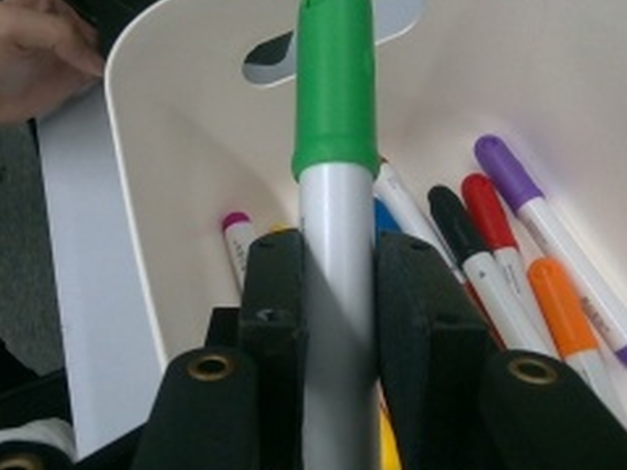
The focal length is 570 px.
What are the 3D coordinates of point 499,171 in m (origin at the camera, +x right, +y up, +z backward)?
(0.094, 0.032, -0.295)

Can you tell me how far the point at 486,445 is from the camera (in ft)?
0.236

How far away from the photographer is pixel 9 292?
1.131 m

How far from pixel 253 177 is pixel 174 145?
68 mm

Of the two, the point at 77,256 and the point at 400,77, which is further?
the point at 77,256

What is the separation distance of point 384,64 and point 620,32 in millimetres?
97

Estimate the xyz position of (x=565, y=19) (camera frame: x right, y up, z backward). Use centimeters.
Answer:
(10.2, 8.8, -23.7)

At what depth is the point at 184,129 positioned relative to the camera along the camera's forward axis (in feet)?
0.803

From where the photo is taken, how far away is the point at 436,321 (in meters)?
0.076

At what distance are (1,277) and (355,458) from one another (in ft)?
4.105

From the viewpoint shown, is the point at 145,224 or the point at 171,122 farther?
the point at 171,122

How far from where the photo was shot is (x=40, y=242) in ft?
3.877

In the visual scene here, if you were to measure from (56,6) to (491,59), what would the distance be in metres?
0.234

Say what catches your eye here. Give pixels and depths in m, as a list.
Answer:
- green-capped marker (334, 182): 0.111 m
- loose markers (560, 305): 0.259 m

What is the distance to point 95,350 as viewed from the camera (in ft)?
1.005

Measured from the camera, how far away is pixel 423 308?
0.259 feet

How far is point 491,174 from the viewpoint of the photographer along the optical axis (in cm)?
29.9

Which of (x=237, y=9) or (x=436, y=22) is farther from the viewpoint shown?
(x=436, y=22)
